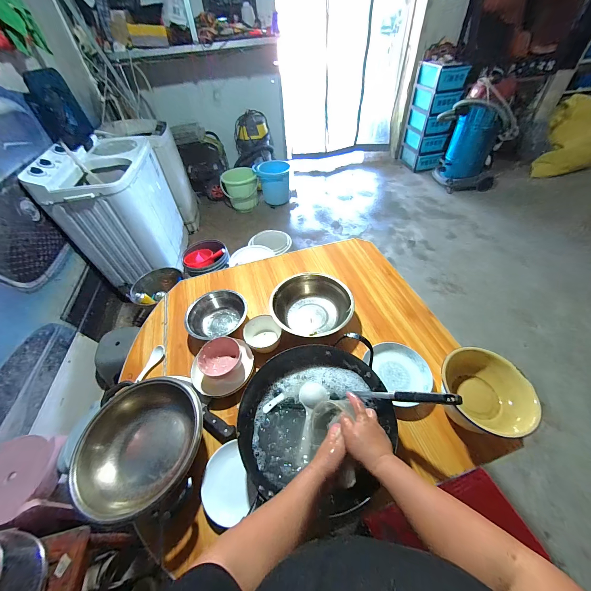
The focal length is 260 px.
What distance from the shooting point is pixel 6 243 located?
1.16 meters

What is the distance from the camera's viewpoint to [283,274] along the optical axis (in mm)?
1030

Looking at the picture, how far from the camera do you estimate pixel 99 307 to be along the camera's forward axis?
1662 mm

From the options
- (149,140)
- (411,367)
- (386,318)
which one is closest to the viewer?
(411,367)

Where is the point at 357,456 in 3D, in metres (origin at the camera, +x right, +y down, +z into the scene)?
(0.108, 0.282, 0.459)

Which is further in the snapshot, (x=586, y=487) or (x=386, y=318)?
(x=586, y=487)

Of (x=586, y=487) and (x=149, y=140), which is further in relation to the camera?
(x=149, y=140)

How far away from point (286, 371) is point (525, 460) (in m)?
1.23

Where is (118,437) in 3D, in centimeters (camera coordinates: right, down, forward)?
(-41.0, 33.0, 60.8)

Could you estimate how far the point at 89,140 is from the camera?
174.6 cm

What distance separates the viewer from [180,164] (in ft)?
7.41

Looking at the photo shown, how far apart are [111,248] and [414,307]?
1785mm

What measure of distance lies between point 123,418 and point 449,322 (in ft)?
6.01

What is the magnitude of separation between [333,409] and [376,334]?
0.964 feet

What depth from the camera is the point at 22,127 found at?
137.9 cm

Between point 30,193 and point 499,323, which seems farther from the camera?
point 499,323

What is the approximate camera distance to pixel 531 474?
111.5cm

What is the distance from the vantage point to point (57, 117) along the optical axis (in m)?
1.58

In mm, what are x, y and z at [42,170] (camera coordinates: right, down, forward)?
(-1300, -643, 1351)

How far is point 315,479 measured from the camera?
16.99 inches

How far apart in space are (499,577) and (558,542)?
1.21 metres

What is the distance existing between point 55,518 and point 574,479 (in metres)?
1.99

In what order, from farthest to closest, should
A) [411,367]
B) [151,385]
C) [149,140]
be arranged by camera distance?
1. [149,140]
2. [411,367]
3. [151,385]
